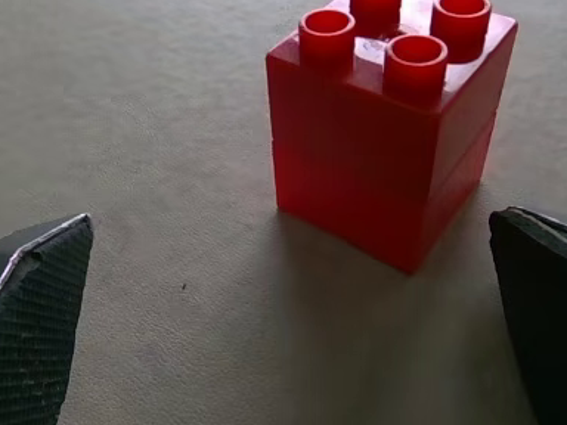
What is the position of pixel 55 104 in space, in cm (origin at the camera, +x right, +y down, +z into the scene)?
(-6.0, -2.8, 14.8)

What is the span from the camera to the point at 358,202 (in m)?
0.105

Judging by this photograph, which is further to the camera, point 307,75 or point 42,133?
point 42,133

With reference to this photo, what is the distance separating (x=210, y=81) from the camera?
0.151 metres

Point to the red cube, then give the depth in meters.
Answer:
[393,118], 0.090 meters

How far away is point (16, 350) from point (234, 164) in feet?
0.229

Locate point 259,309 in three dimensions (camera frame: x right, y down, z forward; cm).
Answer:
(-0.4, 1.7, 10.6)

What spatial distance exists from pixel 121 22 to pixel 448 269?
0.122m

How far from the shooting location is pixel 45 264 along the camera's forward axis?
0.079 m

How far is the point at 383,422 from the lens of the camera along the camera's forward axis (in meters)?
0.092

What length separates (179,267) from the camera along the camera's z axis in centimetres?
11.2

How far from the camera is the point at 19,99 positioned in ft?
0.492

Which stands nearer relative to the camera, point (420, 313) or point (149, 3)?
point (420, 313)

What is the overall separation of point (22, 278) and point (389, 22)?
6.8cm

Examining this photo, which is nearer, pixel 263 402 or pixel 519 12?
pixel 263 402

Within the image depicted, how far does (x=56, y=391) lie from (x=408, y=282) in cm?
6.2

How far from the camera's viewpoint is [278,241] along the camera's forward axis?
4.57 inches

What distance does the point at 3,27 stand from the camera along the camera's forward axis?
0.576 feet
